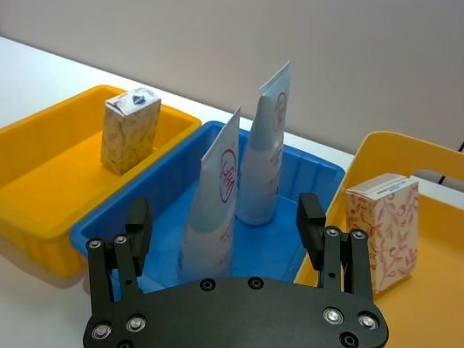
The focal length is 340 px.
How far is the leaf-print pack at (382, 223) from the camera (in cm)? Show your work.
Real size ≈ 10.9 cm
Opposite edges: (382, 174), (382, 291)
Size in the image = 291 - 174 = 117 px
Depth = focal length · real size / size in the image = 340 · 10.9 / 117 = 31.7 cm
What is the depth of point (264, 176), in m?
0.324
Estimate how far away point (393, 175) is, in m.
0.324
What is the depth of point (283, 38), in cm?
48.4
